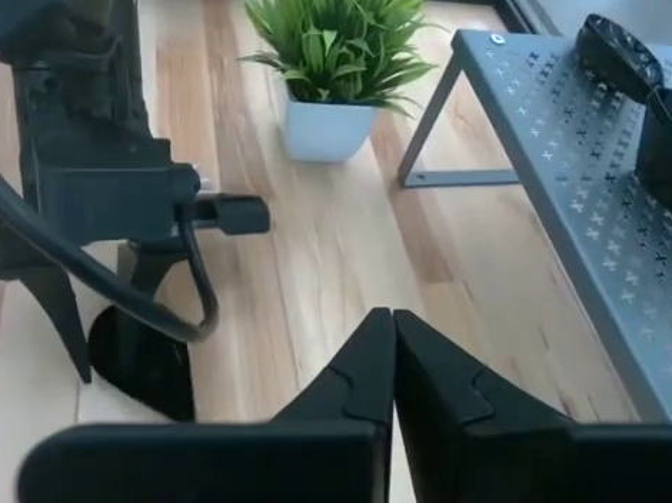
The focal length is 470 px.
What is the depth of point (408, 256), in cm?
35.4
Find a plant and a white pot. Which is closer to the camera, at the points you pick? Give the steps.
Plant: at (336, 32), depth: about 28.4 cm
White pot: at (326, 129), depth: about 34.6 cm
Comparison: 28.4 < 34.6
Answer: plant
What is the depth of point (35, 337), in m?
0.266
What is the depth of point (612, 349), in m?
0.190
